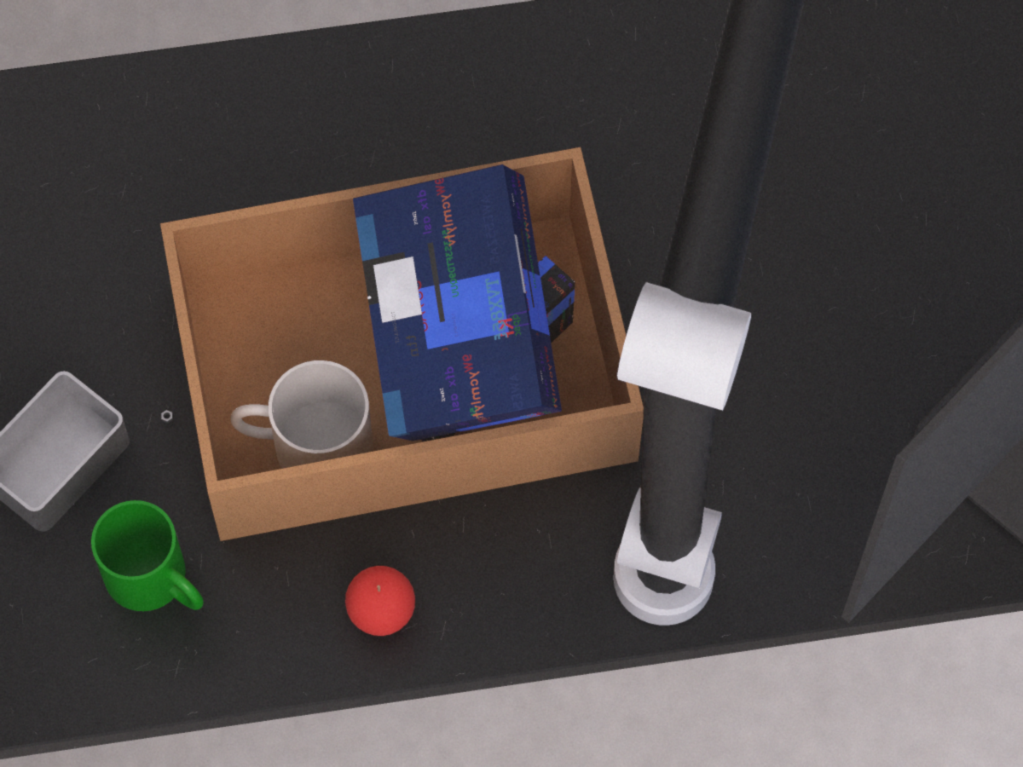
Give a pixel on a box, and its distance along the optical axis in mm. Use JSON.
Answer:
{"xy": [456, 303], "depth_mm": 2491}

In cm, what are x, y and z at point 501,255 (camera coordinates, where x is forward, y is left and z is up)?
(248.3, 0.8, 10.9)

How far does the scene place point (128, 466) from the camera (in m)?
2.632

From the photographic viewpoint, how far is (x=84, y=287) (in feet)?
8.859

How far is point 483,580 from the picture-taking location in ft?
8.501

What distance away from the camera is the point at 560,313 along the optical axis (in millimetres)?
2634

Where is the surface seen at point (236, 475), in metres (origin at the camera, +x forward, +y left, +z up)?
(2.625, 0.246, -0.083)

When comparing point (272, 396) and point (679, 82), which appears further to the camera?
point (679, 82)

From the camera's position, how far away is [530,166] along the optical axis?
2617 millimetres

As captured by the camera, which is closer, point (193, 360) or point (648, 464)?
point (648, 464)

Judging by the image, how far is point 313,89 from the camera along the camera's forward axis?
2781 millimetres

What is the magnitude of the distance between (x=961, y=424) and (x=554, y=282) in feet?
1.644

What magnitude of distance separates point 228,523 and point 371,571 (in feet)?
0.445

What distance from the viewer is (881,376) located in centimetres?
266.8

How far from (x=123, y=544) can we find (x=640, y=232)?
55.8 cm

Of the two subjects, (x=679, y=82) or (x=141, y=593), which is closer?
(x=141, y=593)

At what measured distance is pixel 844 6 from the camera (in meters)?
2.818

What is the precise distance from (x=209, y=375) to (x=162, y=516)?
7.17 inches
